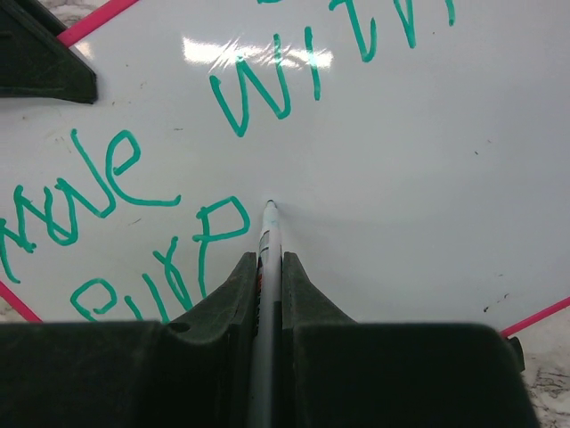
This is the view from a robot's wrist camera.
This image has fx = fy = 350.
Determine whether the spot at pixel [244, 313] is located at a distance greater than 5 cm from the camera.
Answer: Yes
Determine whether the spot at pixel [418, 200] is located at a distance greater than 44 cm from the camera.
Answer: No
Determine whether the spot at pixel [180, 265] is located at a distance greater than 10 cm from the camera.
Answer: Yes
